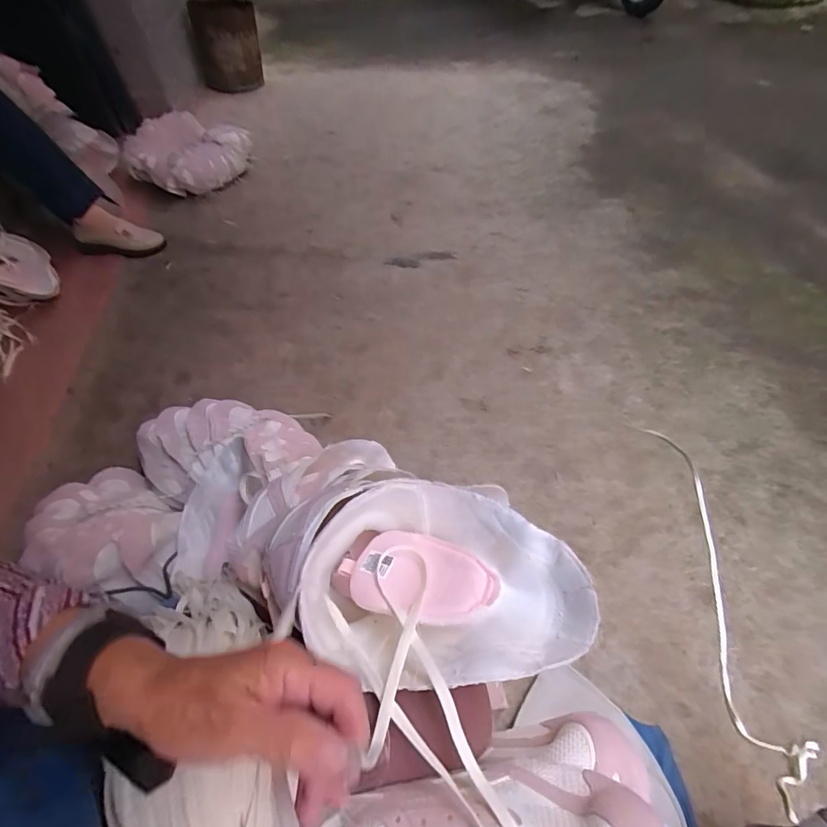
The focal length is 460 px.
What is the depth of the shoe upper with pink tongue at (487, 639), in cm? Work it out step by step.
Edges: (298, 605), (599, 605)
True size ≈ 25.5 cm
Apparent size = 599 − 298 = 301 px
Distance = focal length × true size ÷ apparent size = 460 × 25.5 ÷ 301 = 39.0 cm
